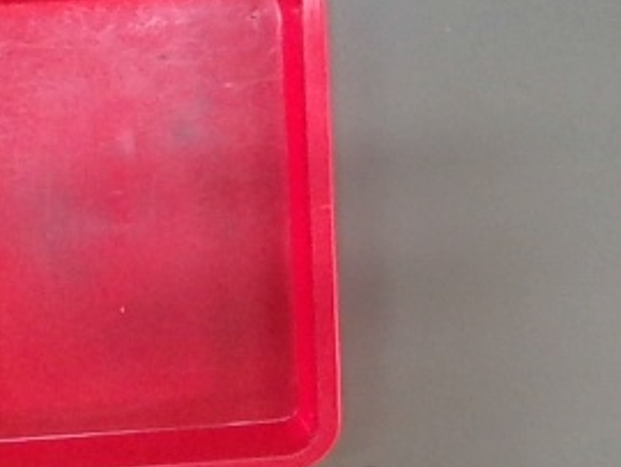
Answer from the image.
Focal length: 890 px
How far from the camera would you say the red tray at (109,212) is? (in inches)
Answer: Somewhere near 21.8 inches.
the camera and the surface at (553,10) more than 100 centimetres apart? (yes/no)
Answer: no
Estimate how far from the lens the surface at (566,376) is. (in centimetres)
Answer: I'd estimate 62.6 centimetres.
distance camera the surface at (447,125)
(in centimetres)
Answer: 57.2 centimetres from the camera.
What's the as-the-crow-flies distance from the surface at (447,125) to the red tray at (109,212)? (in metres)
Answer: 0.221 metres or so.
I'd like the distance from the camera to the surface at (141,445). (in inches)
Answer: It's 23.0 inches away.
